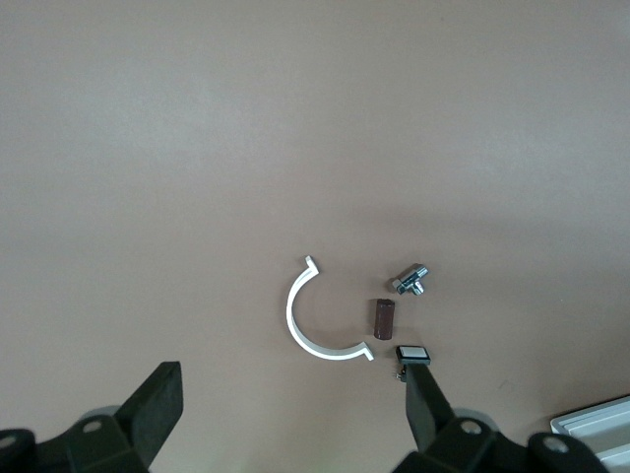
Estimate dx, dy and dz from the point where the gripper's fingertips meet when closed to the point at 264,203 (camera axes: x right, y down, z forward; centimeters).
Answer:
(-7.3, -12.0, 43.0)

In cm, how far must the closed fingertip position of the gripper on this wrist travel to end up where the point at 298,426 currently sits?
57.1

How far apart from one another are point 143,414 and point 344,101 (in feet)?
1.739

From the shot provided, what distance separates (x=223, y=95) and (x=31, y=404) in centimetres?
61.4

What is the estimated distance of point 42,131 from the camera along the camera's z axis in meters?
0.563

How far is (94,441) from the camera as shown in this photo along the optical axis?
9.8cm

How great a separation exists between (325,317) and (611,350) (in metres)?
0.505

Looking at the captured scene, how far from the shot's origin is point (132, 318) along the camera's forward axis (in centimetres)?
62.4

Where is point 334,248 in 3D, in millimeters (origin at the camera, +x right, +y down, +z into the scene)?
(26, 13, 611)

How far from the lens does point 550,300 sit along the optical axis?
0.638 metres

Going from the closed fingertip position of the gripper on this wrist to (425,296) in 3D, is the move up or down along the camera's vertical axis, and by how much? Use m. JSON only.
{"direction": "down", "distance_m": 0.029}

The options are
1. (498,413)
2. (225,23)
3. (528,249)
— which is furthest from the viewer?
(498,413)

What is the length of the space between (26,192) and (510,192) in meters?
0.753

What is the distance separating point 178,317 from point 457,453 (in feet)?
1.959

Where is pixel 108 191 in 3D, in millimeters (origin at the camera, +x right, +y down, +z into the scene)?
(-322, -75, 583)

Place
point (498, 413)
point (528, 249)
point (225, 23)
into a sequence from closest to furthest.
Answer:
point (225, 23) < point (528, 249) < point (498, 413)

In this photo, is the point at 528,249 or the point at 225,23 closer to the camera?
the point at 225,23

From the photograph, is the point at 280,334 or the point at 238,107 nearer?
the point at 238,107

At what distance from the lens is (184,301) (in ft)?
2.035

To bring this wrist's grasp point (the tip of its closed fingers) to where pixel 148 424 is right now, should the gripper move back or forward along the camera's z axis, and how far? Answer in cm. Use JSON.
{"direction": "back", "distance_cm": 4.3}

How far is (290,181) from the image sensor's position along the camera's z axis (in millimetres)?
589

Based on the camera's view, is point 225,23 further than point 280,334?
No

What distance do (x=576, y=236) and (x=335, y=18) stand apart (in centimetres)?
51.2

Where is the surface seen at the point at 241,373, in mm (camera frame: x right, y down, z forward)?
(-130, 227, 648)

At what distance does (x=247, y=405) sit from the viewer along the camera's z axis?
2.163ft

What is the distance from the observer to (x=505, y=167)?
0.594m

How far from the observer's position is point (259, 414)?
2.176ft
